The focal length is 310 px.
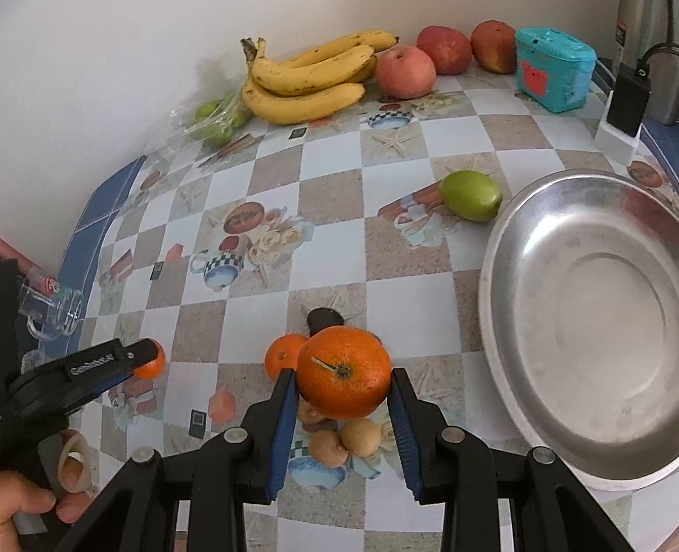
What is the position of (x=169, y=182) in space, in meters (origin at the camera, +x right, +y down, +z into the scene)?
(-0.264, -0.150, 0.418)

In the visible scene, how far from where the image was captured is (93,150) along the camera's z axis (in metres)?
0.512

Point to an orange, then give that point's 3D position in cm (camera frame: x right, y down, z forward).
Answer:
(344, 379), at (0.2, 3.5, 10.1)

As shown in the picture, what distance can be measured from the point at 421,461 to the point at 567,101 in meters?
0.377

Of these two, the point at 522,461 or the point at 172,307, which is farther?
the point at 172,307

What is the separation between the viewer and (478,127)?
0.892 ft

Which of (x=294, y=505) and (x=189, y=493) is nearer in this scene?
(x=189, y=493)

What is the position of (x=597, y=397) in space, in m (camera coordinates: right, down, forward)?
(0.174, 0.077, 0.142)

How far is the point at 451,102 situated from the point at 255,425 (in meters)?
0.362

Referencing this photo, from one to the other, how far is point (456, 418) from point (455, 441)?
0.405 ft

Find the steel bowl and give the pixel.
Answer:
(503,274)

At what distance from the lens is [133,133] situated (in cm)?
49.9

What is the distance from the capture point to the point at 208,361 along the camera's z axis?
0.253m

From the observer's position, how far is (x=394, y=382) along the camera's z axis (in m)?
0.105

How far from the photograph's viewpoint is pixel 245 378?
23.3 centimetres

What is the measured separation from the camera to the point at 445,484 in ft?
0.193

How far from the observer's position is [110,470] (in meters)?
0.233

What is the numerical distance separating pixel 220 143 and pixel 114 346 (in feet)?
1.154

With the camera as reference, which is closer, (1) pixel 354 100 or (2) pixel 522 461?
(2) pixel 522 461
